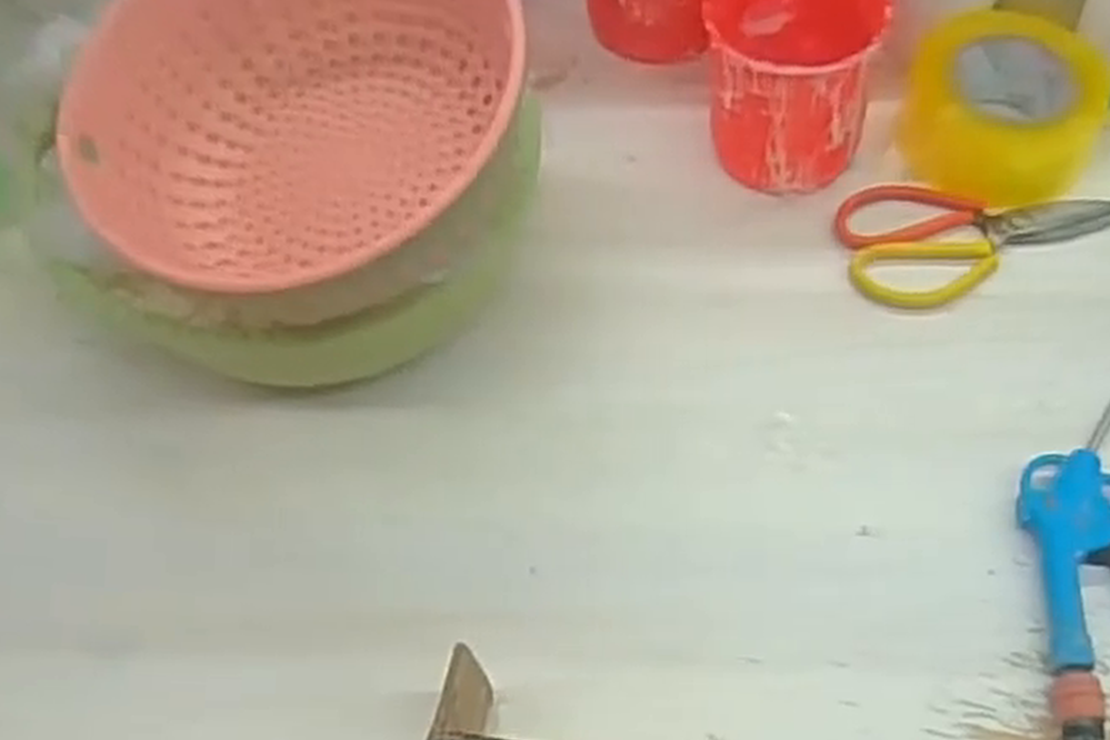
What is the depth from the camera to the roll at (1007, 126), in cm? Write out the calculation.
Edges: (899, 111), (1109, 111)
Physical span parallel to the image plane ≈ 14.7 cm
Apparent span = 1109 − 899 = 210 px
Focal length ≈ 1130 px
Distance = focal length × physical span / apparent span = 1130 × 14.7 / 210 = 79.1 cm
